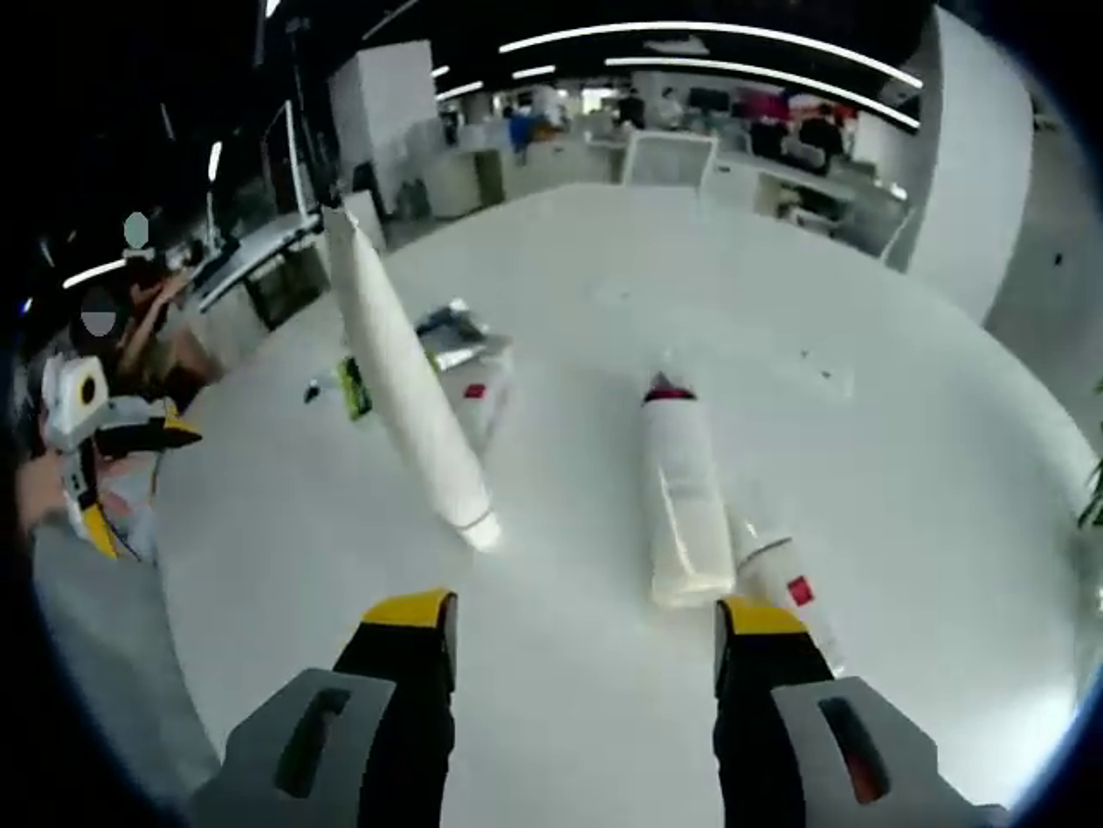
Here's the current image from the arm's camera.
1. What's the minimum gripper opening that fits around the bottle located at (686, 521)?
3.9 cm
2. Depth estimate for the red label located at (798, 587), please.
14.7 cm
3. Based on this photo, what's the distance between the red label located at (798, 587) and the bottle located at (686, 521)?
7.1 cm
